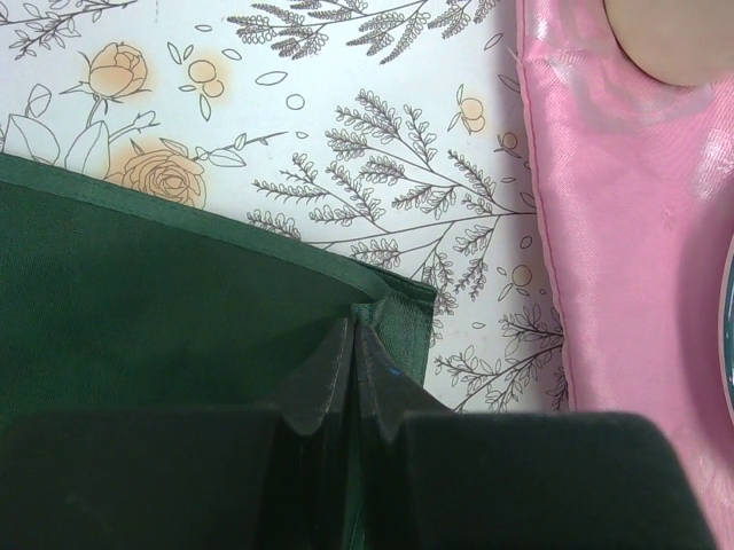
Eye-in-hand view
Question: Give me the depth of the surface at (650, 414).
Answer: 176 millimetres

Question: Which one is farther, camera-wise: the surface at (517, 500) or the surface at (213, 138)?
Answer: the surface at (213, 138)

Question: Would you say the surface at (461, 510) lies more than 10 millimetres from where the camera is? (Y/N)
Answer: Y

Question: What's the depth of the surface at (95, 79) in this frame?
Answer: 143 millimetres

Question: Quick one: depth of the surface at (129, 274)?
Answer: 143 millimetres

